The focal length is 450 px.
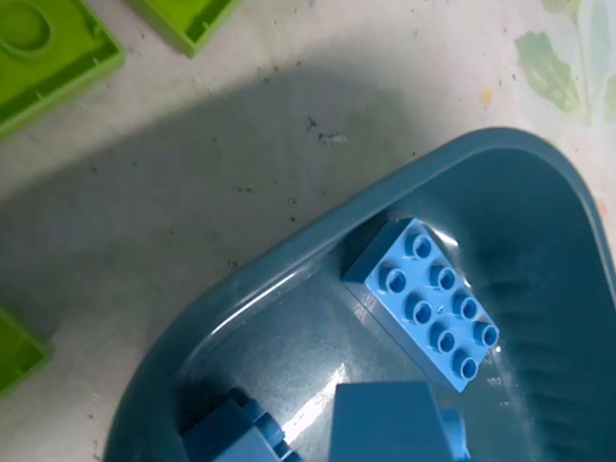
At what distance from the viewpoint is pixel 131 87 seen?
0.502 feet

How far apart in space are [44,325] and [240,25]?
0.339 feet

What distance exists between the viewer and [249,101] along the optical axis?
0.541ft

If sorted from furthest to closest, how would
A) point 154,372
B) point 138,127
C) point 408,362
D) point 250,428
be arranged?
point 408,362, point 138,127, point 250,428, point 154,372

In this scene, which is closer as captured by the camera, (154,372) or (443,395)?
(154,372)

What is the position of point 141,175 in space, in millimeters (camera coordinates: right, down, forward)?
(-47, -14, 153)

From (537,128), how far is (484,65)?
0.043m

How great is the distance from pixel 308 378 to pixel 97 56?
0.354 feet

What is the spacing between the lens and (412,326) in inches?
5.99

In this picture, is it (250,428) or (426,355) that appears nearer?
(250,428)

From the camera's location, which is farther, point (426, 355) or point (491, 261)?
point (491, 261)

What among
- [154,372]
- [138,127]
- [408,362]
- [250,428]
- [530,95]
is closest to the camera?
[154,372]

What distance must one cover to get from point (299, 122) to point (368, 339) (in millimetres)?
78

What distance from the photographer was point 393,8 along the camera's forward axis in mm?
187

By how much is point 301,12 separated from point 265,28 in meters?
0.015

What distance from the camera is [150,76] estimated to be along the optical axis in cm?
15.5

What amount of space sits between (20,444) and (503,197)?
0.533 ft

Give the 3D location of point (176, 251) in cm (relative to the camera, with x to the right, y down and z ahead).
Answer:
(-3.9, 0.8, 15.5)

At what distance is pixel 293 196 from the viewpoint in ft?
0.554

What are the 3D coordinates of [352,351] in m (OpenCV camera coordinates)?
(0.017, 0.043, 0.166)

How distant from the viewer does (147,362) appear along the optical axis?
0.091 m

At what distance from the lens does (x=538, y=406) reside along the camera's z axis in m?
0.194

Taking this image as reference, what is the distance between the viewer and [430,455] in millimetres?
63
